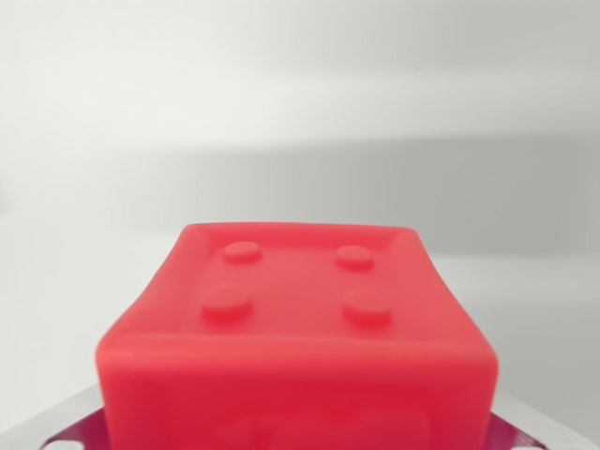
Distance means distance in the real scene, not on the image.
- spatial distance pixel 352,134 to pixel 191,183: 78 millimeters.
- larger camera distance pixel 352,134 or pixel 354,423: Pixel 352,134.
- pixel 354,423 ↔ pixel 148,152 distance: 178 millimeters.
